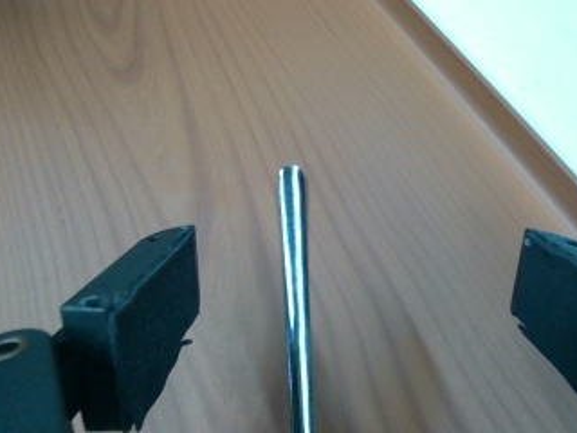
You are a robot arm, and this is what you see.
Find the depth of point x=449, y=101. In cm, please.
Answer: around 17.8 centimeters
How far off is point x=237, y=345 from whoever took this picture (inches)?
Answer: around 5.2 inches
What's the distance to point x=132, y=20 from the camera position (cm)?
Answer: around 21.4 centimeters
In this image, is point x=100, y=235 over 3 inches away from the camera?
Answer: yes
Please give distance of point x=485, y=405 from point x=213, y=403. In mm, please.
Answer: around 87 millimeters
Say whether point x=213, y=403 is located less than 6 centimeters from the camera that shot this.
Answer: no
